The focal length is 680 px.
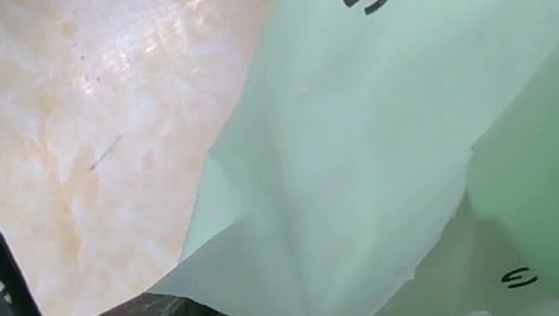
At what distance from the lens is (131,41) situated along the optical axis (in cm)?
31.4

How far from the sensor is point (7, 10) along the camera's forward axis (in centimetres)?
32.9

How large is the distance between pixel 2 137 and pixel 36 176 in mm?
24

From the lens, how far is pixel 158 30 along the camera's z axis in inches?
12.24

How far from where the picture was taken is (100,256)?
0.315 meters

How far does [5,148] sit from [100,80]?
0.053 metres

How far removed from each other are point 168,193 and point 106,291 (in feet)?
0.168

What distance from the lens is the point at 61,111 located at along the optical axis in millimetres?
321

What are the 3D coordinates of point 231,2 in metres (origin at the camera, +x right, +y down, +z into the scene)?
(-0.020, -0.068, 0.303)

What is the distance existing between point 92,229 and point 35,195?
0.101 ft

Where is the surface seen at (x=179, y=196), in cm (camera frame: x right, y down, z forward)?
(-4.1, 1.7, 30.6)

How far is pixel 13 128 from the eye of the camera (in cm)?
32.7

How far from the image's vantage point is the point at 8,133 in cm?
32.7

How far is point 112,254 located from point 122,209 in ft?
0.066

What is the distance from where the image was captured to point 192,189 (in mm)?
305

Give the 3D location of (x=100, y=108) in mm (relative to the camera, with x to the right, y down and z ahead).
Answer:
(-77, -22, 317)

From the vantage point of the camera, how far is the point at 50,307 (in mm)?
320
